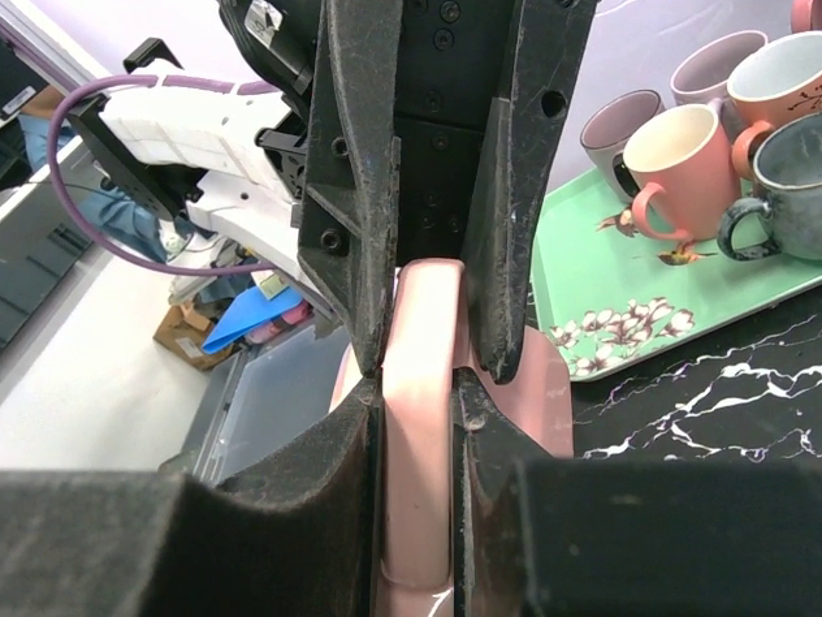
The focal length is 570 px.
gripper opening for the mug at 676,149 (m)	0.077
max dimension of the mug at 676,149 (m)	0.118
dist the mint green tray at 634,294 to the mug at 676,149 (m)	0.136
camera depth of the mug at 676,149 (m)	0.483
